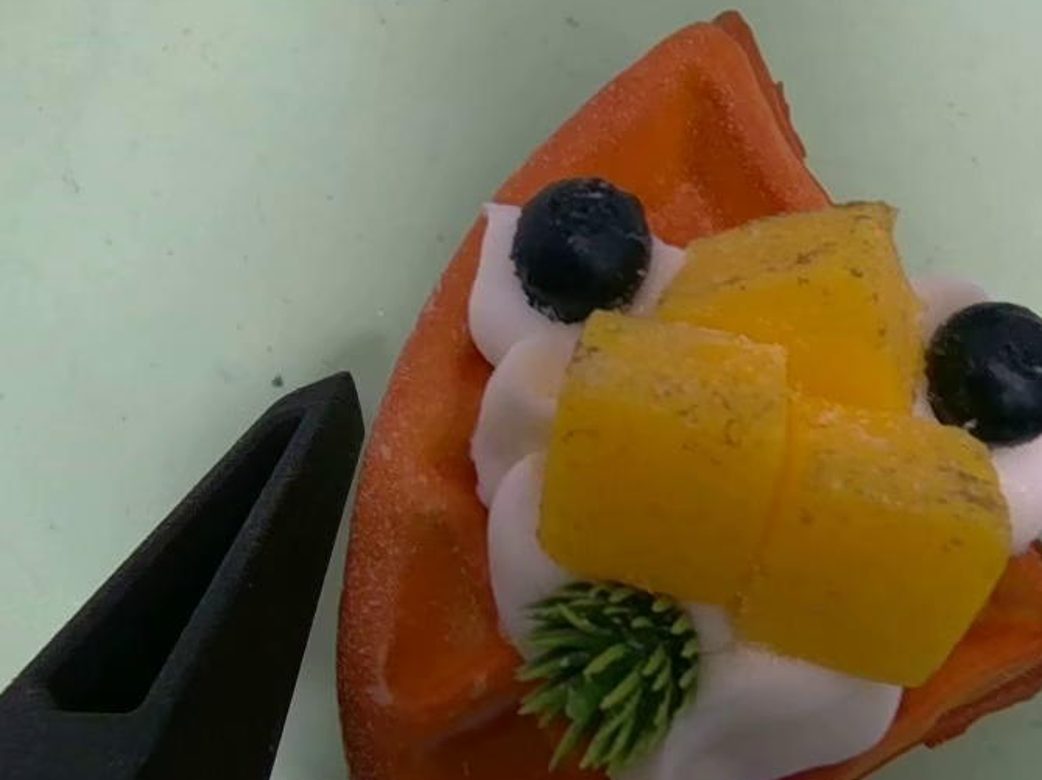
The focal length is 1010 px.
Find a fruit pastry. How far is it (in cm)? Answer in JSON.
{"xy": [706, 587], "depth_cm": 8.4}
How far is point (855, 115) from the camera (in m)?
0.14
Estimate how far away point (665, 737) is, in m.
0.09
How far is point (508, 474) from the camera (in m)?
0.09
